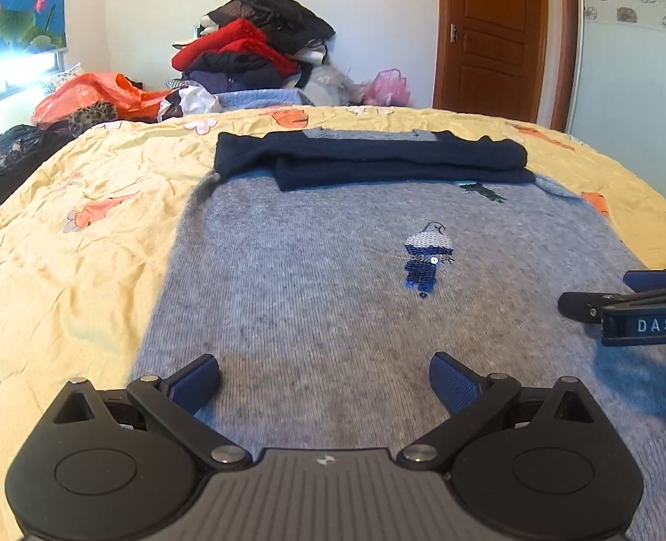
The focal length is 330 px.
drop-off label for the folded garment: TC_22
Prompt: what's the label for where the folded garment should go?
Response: TC_22

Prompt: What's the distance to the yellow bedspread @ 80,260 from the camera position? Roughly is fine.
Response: Approx. 21 centimeters

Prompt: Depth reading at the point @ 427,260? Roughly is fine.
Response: Approx. 21 centimeters

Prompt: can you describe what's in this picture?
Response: a grey knit garment with dark folded fabric at its far end lies on a yellow patterned bedspread in front of a gripper, with a heap of clothes and bags and a brown door behind.

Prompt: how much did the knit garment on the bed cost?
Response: i can't tell its price from a photo.

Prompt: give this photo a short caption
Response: folding knitwear on a bed

